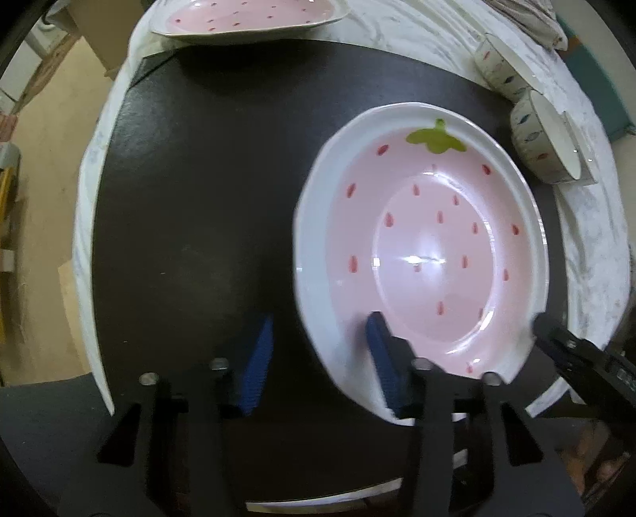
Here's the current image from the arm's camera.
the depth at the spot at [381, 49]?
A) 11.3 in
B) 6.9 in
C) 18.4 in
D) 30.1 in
B
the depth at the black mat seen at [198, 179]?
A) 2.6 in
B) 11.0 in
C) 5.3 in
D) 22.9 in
C
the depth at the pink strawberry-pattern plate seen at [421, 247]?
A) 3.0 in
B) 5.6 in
B
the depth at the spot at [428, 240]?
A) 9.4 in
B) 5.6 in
B
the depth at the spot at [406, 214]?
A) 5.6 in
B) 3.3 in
A
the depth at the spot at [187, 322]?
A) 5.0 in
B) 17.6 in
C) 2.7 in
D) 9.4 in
A
